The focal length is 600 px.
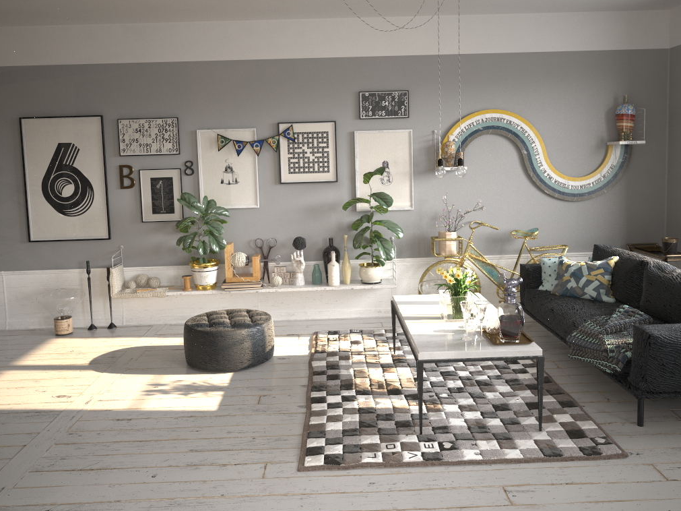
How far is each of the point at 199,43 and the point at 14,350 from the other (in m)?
3.32

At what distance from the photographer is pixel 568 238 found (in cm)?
610

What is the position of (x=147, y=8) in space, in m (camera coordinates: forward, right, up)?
(5.14, -1.71, 2.18)

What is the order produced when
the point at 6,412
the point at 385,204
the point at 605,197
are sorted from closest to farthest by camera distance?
the point at 6,412
the point at 385,204
the point at 605,197

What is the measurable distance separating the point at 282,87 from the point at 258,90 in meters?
0.24

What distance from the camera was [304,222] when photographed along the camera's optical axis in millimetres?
6026

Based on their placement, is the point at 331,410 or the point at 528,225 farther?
the point at 528,225

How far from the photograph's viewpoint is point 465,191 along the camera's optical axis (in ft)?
19.7

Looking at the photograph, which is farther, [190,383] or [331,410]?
[190,383]

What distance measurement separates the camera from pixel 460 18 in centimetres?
573

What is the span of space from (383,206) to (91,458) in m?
3.24

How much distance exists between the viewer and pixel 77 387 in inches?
176

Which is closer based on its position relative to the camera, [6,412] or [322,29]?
[6,412]

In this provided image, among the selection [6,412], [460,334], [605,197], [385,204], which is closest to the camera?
[460,334]

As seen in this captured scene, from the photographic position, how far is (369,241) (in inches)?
239

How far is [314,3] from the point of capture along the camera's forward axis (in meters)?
5.12

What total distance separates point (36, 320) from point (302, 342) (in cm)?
285

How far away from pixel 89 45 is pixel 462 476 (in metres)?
5.13

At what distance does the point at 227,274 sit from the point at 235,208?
678 millimetres

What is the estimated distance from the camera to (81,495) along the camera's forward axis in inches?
119

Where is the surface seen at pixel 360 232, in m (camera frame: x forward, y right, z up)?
(5.81, 0.19, 0.23)

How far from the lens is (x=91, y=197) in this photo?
5924 mm

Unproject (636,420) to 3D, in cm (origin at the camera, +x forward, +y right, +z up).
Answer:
(367, 178, -99)
